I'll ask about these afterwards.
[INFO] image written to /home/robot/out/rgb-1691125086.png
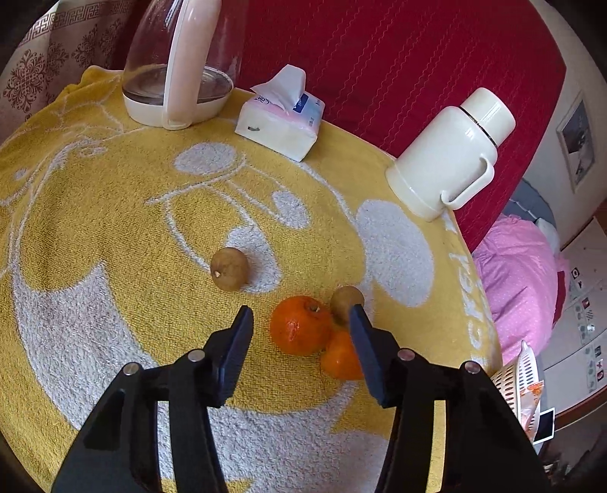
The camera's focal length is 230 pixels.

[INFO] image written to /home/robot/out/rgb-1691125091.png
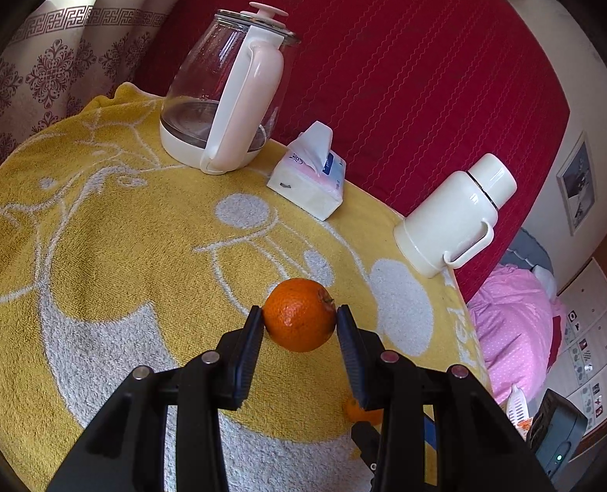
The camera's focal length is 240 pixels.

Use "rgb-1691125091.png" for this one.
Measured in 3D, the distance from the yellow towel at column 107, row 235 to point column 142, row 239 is 0.030 m.
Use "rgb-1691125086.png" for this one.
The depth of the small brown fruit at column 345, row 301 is 0.166 m.
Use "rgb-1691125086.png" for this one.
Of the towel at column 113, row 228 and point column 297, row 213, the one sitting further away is point column 297, row 213.
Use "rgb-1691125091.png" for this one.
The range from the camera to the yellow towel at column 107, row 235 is 0.139 m.
